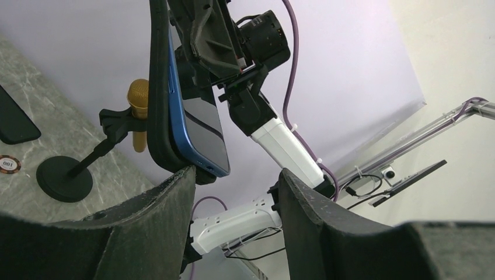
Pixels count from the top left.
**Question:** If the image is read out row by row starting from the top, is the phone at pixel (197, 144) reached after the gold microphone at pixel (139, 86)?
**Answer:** yes

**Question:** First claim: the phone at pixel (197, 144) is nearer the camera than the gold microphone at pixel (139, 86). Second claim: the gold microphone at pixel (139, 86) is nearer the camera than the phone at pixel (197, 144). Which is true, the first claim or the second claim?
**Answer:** the first claim

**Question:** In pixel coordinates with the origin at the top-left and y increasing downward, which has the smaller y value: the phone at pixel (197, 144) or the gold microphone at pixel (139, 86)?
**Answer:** the gold microphone

